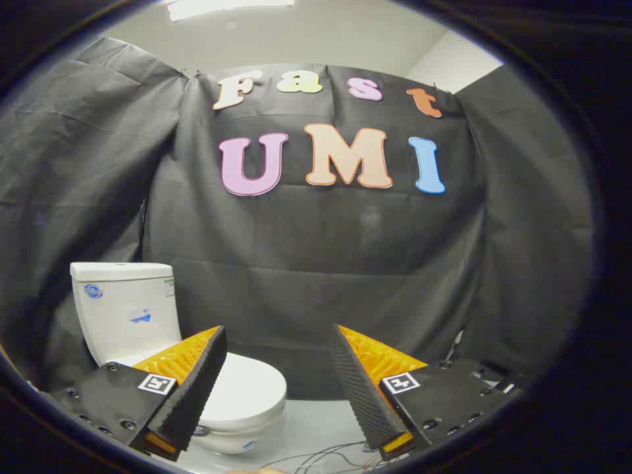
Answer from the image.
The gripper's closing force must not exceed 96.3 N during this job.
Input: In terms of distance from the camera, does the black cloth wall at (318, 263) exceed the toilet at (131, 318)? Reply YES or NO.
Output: YES
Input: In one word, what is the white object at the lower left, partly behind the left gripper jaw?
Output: Toilet
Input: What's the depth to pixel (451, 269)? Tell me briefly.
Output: The estimated depth of pixel (451, 269) from the camera is 75.9 cm.
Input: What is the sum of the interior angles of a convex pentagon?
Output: The interior angles of a convex pentagon sum to 540 degrees.
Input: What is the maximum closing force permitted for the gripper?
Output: 96.3 N
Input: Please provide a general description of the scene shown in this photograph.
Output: A wide-angle view shows an enclosure hung with black fabric, with colourful letters mounted on the back. A white fixture stands at the lower left, and two dark gripper jaws with orange parts extend into the foreground. Some thin wires lie on the pale floor.
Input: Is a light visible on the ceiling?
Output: Yes, a bright light is visible on the ceiling.
